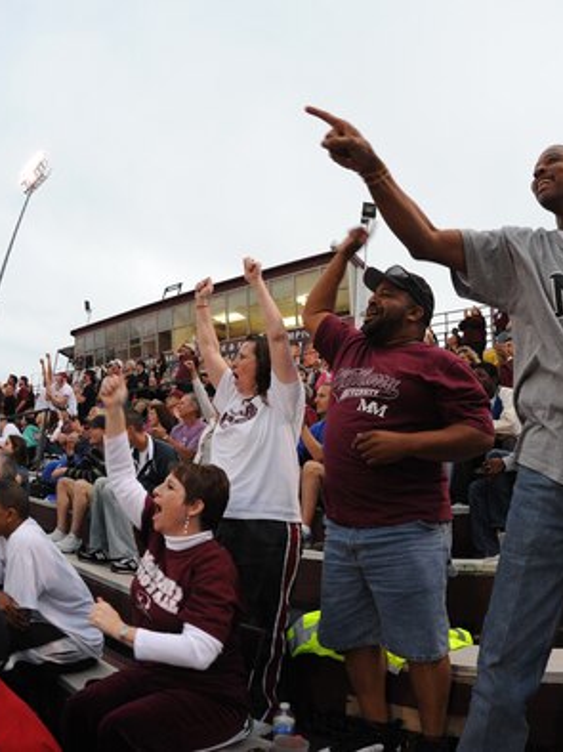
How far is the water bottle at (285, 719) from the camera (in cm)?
252.7
